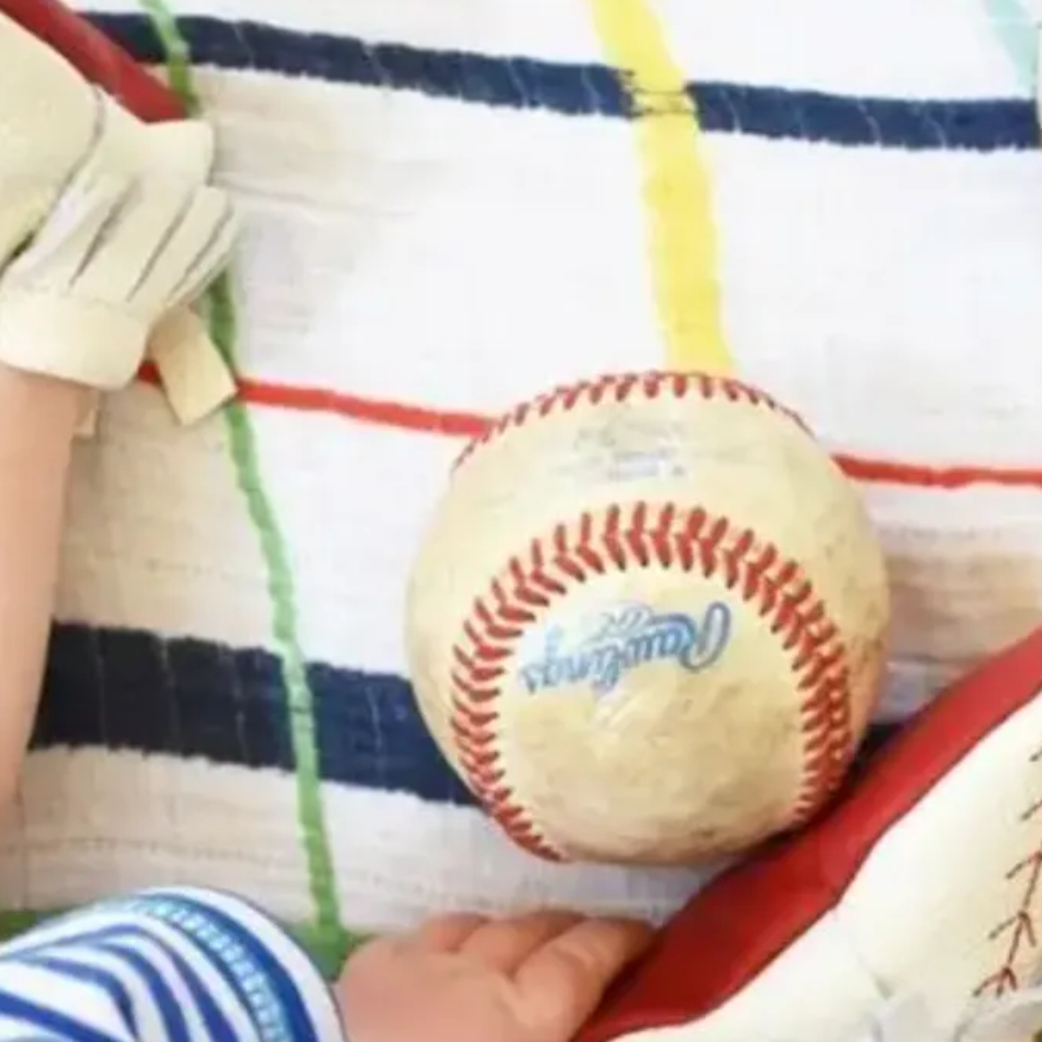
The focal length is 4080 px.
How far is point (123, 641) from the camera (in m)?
0.686
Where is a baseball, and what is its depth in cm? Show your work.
Pixel: (647, 621)
Endpoints: (630, 859), (664, 374)
Span in the image = sqrt((664 - 630)^2 + (859 - 374)^2) = 486 px
Real span ≈ 7.4 cm
Distance = focal length * real span / span in the image = 4080 * 7.4 / 486 = 62.1 cm
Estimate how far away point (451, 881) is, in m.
0.681
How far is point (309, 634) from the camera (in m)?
0.682
